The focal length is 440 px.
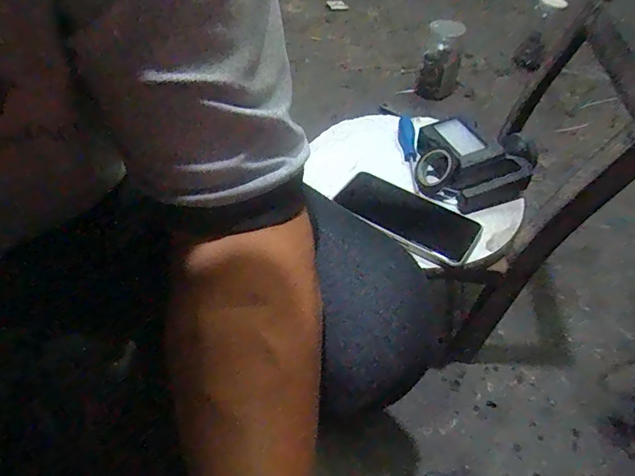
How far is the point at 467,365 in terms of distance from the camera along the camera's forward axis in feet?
2.11

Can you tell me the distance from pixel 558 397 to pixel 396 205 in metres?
0.37

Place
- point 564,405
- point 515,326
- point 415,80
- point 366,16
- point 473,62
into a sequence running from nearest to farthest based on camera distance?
1. point 564,405
2. point 515,326
3. point 415,80
4. point 473,62
5. point 366,16

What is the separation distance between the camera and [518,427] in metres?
0.60

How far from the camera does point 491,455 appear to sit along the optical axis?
0.57 metres

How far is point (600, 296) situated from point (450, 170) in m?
0.39

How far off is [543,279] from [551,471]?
30.2 cm

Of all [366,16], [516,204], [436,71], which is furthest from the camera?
[366,16]

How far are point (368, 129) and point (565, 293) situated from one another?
0.43m

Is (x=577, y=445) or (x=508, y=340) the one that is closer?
(x=577, y=445)

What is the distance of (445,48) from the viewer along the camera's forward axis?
3.232 ft

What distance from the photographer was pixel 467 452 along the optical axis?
22.43 inches

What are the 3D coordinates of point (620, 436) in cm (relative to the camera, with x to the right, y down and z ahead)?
(40.2, 26.3, 58.5)

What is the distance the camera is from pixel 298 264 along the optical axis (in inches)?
8.67

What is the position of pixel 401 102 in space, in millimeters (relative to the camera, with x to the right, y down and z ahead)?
(213, -342, 1116)

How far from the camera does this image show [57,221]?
0.26 metres

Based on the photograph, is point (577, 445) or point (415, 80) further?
point (415, 80)

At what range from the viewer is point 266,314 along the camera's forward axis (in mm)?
210

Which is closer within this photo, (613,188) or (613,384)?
(613,188)

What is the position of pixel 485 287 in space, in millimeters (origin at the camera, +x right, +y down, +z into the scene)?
(202, 60, 530)

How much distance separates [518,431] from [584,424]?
92mm

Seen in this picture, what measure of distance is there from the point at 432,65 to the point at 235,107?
3.275 ft

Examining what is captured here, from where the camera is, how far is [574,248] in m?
0.75
